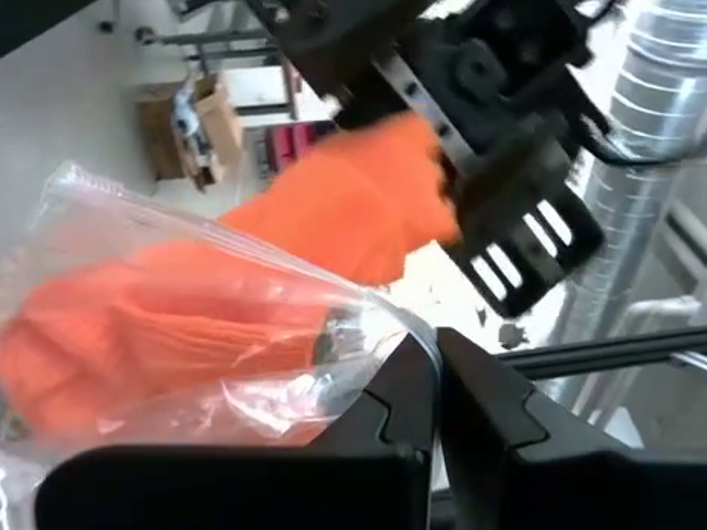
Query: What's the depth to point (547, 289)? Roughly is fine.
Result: Around 0.2 m
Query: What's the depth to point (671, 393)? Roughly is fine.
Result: Around 3.1 m
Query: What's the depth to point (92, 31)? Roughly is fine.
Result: Around 2.8 m
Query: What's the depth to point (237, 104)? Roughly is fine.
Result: Around 4.0 m
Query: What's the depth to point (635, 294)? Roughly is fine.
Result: Around 3.1 m
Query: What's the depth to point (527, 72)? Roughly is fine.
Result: Around 0.2 m
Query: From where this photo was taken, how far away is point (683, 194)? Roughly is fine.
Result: Around 2.5 m
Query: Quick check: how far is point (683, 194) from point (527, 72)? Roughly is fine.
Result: Around 2.9 m
